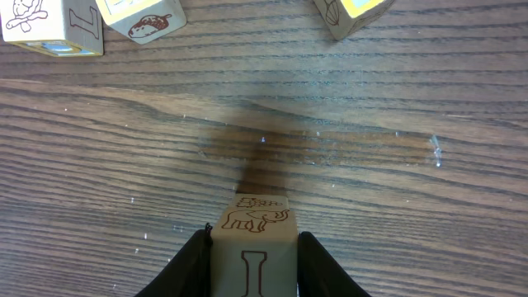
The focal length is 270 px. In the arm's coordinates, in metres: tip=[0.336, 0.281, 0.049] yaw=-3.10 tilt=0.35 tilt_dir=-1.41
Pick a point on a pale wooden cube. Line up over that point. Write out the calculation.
Pale wooden cube: pixel (143, 19)
Spot straight below the gripper: (260, 245)
Offset right in the picture ≈ -0.057 m
Offset up in the picture ≈ 0.091 m
Picture right, in the arm's axes = (cos(yaw), sin(yaw)) = (cos(-3.10), sin(-3.10)) = (-0.999, -0.042)
Picture up, in the arm's axes = (-sin(yaw), cos(yaw)) = (0.042, -0.999)
Move = offset right × picture right + offset up × picture up = -0.057 × (-0.999, -0.042) + 0.091 × (0.042, -0.999) = (0.061, -0.089) m
Target = tip + move = (0.336, 0.281) + (0.061, -0.089) = (0.397, 0.192) m
Length of the move = √(0.061² + (-0.089)²) = 0.108 m
Already lined up (within 0.02 m)? 0.108 ≥ 0.02, so no
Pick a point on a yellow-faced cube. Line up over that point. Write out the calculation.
Yellow-faced cube: pixel (349, 15)
Spot straight below the gripper: (260, 245)
Offset right in the picture ≈ 0.036 m
Offset up in the picture ≈ 0.089 m
Picture right, in the arm's axes = (cos(yaw), sin(yaw)) = (cos(-3.10), sin(-3.10)) = (-0.999, -0.042)
Picture up, in the arm's axes = (-sin(yaw), cos(yaw)) = (0.042, -0.999)
Move = offset right × picture right + offset up × picture up = 0.036 × (-0.999, -0.042) + 0.089 × (0.042, -0.999) = (-0.032, -0.090) m
Target = tip + move = (0.336, 0.281) + (-0.032, -0.090) = (0.304, 0.191) m
Length of the move = √((-0.032)² + (-0.090)²) = 0.096 m
Already lined up (within 0.02 m)? 0.096 ≥ 0.02, so no
